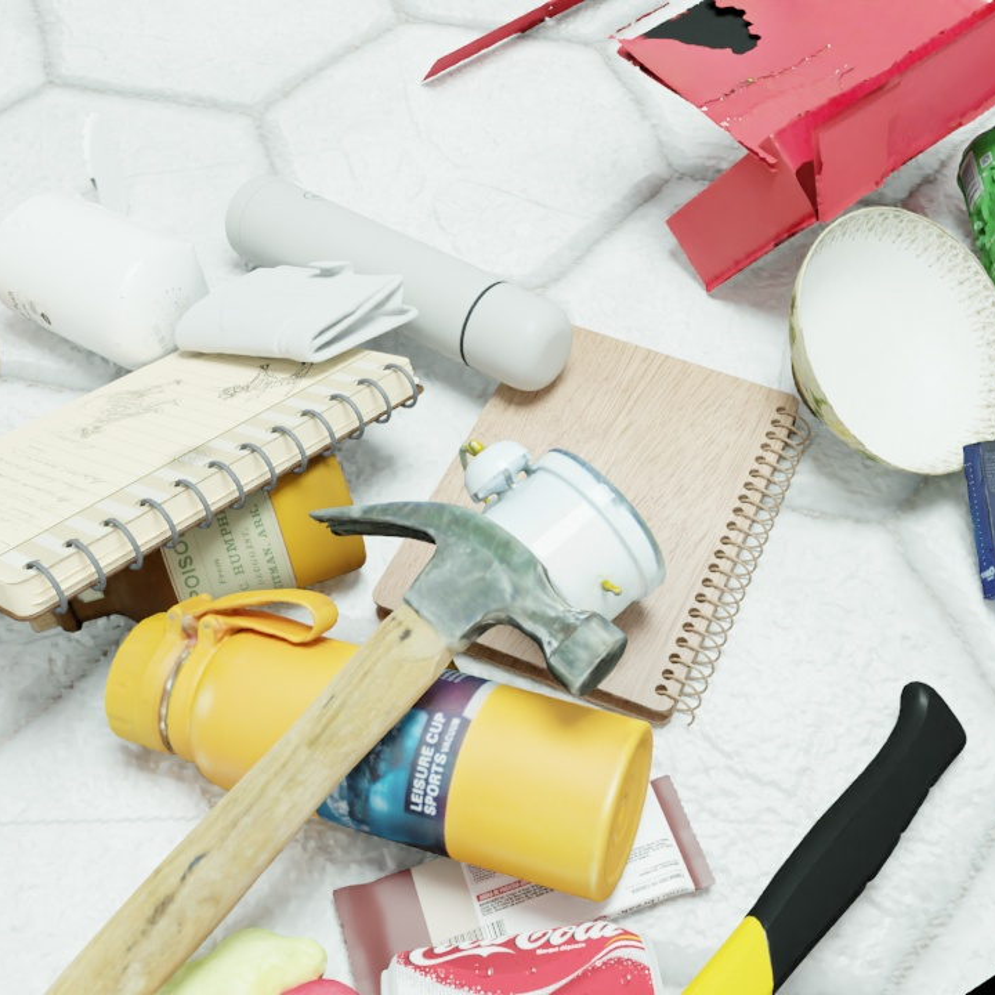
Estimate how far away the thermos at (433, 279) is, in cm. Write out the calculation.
Edges: (230, 202), (567, 362)
Real size across the view ≈ 21.1 cm
Apparent size = √((567 − 230)² + (362 − 202)²) = 373 px
Focal length ≈ 1270 px
Depth = focal length × real size / apparent size = 1270 × 21.1 / 373 = 71.8 cm
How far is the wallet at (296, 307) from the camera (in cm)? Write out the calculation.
Edges: (175, 327), (416, 312)
Real size across the view ≈ 12.8 cm
Apparent size = √((416 − 175)² + (327 − 312)²) = 241 px
Depth = focal length × real size / apparent size = 1270 × 12.8 / 241 = 67.5 cm
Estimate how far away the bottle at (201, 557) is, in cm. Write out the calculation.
Edges: (35, 629), (340, 465)
Real size across the view ≈ 16.7 cm
Apparent size = √((340 − 35)² + (629 − 465)²) = 346 px
Depth = focal length × real size / apparent size = 1270 × 16.7 / 346 = 61.3 cm
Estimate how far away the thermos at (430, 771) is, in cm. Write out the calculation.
Edges: (120, 644), (641, 806)
Real size across the view ≈ 23.7 cm
Apparent size = √((641 − 120)² + (806 − 644)²) = 546 px
Depth = focal length × real size / apparent size = 1270 × 23.7 / 546 = 55.1 cm
